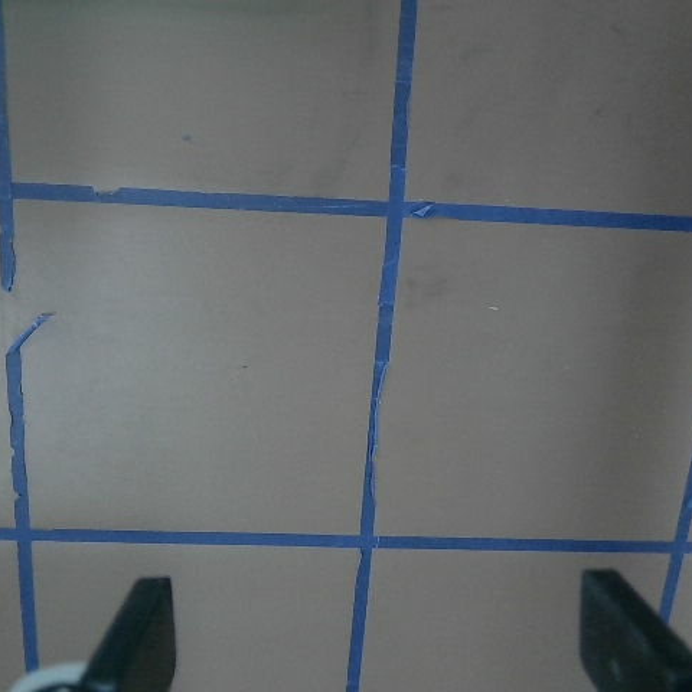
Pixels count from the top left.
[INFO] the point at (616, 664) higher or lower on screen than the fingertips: lower
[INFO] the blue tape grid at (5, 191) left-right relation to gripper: left
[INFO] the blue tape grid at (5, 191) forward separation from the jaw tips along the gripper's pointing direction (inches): 10.3
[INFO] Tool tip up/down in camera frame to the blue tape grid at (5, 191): up
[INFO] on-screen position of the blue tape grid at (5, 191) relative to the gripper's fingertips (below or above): above
